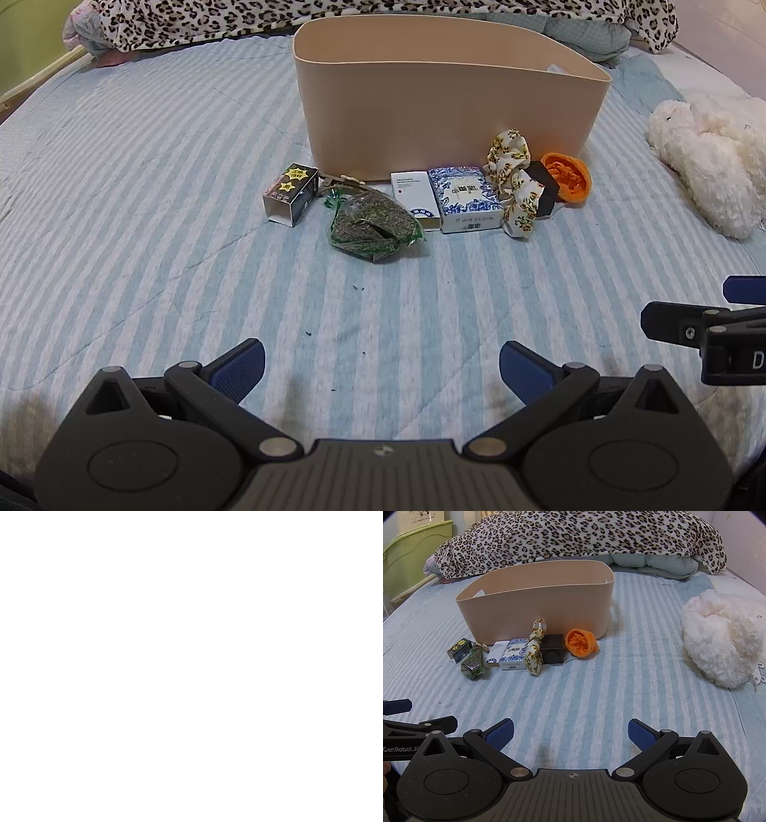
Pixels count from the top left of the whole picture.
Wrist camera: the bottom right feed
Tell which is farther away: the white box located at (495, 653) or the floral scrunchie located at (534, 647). the white box
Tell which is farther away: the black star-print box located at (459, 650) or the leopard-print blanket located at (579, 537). the leopard-print blanket
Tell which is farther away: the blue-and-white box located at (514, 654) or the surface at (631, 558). the surface at (631, 558)
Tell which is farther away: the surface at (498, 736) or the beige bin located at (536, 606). the beige bin located at (536, 606)
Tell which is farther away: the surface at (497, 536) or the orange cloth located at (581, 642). the surface at (497, 536)
